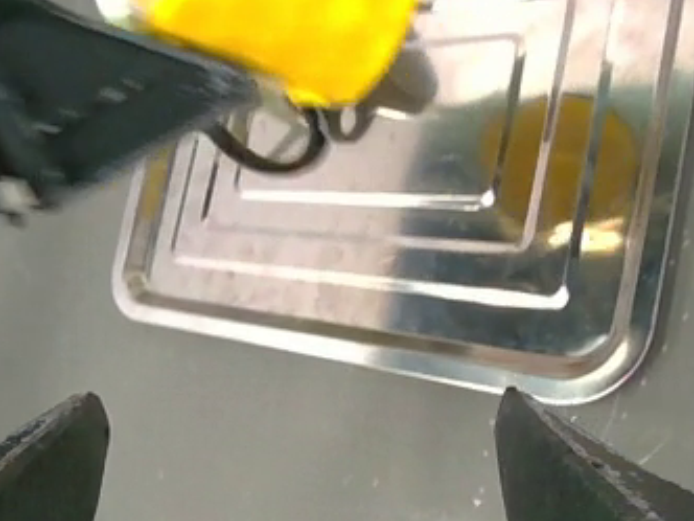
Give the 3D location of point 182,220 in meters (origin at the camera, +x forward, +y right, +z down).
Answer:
(0.522, -0.105, -0.025)

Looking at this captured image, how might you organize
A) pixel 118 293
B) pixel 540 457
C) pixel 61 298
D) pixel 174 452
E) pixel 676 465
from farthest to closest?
pixel 61 298 → pixel 118 293 → pixel 174 452 → pixel 676 465 → pixel 540 457

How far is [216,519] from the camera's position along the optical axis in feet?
1.473

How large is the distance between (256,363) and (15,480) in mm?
360

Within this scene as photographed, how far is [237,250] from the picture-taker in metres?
0.487

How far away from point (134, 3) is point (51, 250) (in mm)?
367

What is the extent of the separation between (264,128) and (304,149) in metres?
0.040

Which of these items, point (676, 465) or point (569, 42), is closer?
point (676, 465)

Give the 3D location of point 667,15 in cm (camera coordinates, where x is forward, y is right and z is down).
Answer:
(36.3, 13.9, -10.6)

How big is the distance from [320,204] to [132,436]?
0.191 metres

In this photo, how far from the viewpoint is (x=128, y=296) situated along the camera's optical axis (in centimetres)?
52.3

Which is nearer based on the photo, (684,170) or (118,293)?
(684,170)

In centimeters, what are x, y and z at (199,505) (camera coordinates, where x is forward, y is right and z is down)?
(45.9, -8.4, 14.0)

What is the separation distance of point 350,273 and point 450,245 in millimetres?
60

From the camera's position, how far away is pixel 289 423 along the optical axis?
17.14 inches

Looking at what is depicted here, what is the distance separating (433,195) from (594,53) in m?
0.099

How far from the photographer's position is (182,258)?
1.689 ft

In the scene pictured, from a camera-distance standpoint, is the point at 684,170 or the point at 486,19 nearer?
the point at 684,170

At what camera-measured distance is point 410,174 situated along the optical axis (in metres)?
0.427

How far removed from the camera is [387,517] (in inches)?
15.24

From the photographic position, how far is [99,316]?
55.2 cm

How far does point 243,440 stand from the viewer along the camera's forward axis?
0.451 metres

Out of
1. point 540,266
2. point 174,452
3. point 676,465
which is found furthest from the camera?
point 174,452
